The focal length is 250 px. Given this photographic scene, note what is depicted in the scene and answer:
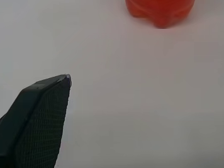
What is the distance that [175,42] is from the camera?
8.42 inches

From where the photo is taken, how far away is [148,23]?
0.225 meters

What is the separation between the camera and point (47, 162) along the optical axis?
0.264 feet

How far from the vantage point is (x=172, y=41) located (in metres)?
0.215

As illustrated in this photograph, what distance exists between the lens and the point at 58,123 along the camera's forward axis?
0.092 metres

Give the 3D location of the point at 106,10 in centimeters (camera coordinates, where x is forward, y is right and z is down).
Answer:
(23.4, -0.6, -7.0)

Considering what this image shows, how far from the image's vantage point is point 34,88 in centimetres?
8.1

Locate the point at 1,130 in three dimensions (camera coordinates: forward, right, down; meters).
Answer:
(0.066, -0.028, 0.011)

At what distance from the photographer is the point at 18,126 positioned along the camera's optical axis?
2.60 inches

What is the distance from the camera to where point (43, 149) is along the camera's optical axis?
7.7 centimetres

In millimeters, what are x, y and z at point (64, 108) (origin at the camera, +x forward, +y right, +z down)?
(99, -18, 9)

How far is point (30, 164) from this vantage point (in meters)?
0.069
